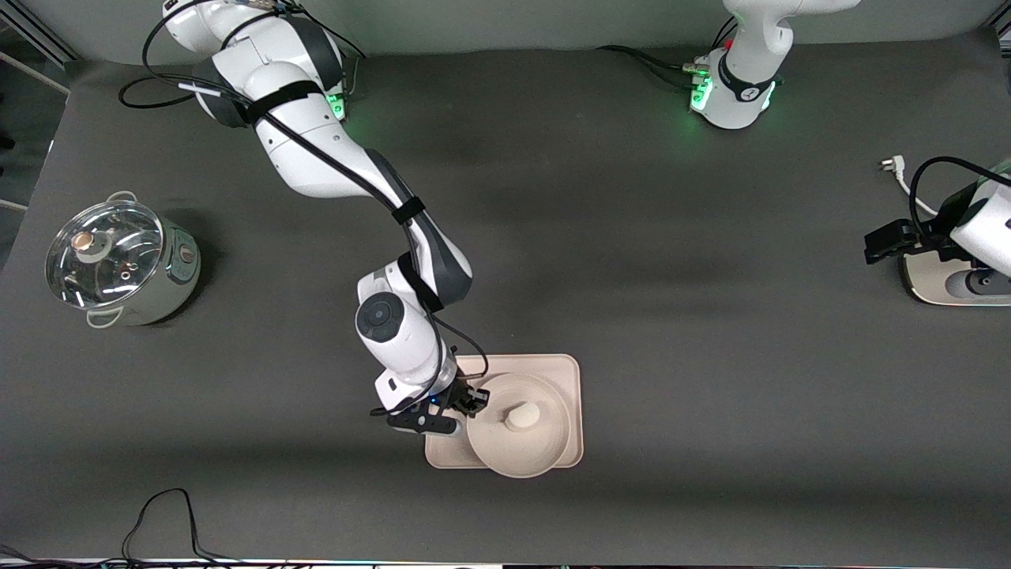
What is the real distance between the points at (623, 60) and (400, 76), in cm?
57.2
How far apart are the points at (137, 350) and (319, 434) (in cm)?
45.5
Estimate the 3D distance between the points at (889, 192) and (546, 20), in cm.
88.2
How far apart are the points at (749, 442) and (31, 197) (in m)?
1.723
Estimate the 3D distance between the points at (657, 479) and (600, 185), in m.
0.638
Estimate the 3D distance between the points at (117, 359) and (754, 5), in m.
1.445
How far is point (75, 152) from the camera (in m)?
1.296
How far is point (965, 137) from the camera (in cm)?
119.1
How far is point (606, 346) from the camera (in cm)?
105.8
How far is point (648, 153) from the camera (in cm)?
120.9
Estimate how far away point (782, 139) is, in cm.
121.0
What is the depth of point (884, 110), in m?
1.225
